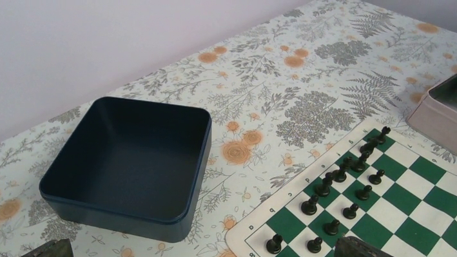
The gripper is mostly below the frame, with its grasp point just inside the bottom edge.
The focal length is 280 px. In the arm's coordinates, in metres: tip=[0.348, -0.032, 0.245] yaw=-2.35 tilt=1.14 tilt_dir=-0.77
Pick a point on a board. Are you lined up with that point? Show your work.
Board: at (410, 221)
Spot straight below the gripper: below the picture
Gap right in the picture ≈ 0.259 m
Gap up in the picture ≈ 0.125 m
Picture right, in the arm's axes = (cos(yaw), sin(yaw)) = (cos(-2.35), sin(-2.35)) = (-0.703, -0.711)
Picture up, in the arm's axes = (-sin(yaw), cos(yaw)) = (0.711, -0.703)
Move = gap right × picture right + gap up × picture up = 0.259 × (-0.703, -0.711) + 0.125 × (0.711, -0.703) = (-0.093, -0.272) m
Goal = tip + move = (0.348, -0.032) + (-0.093, -0.272) = (0.255, -0.304) m
Distance to move = √((-0.093)² + (-0.272)²) = 0.287 m
Lined up (within 0.02 m)? 0.287 ≥ 0.02, so no
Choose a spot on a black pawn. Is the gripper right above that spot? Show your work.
Black pawn: at (274, 243)
Spot straight below the gripper: below the picture
Gap right in the picture ≈ 0.080 m
Gap up in the picture ≈ 0.096 m
Picture right, in the arm's axes = (cos(yaw), sin(yaw)) = (cos(-2.35), sin(-2.35)) = (-0.703, -0.711)
Picture up, in the arm's axes = (-sin(yaw), cos(yaw)) = (0.711, -0.703)
Move = gap right × picture right + gap up × picture up = 0.080 × (-0.703, -0.711) + 0.096 × (0.711, -0.703) = (0.012, -0.124) m
Goal = tip + move = (0.348, -0.032) + (0.012, -0.124) = (0.360, -0.156) m
Distance to move = √(0.012² + (-0.124)²) = 0.125 m
Lined up (within 0.02 m)? 0.125 ≥ 0.02, so no
